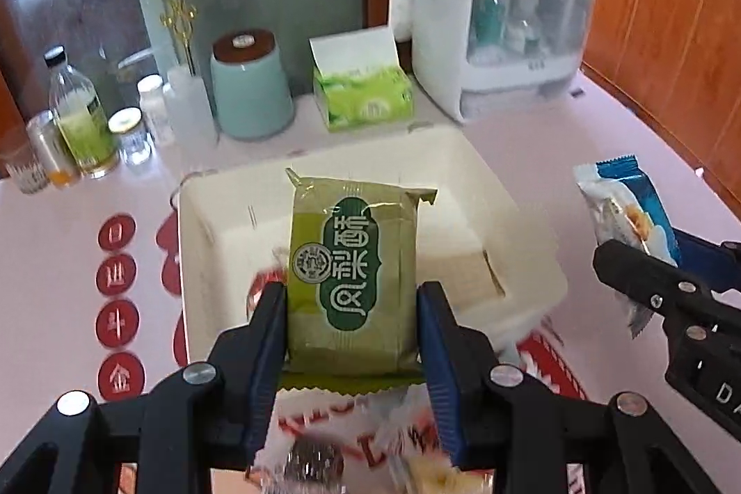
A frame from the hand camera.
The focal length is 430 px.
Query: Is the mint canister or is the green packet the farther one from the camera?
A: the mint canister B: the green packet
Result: A
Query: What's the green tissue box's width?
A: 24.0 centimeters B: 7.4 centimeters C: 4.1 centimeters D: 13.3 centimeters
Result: D
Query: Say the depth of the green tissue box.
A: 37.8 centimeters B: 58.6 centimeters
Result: B
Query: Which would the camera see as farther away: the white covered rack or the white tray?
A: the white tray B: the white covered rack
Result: B
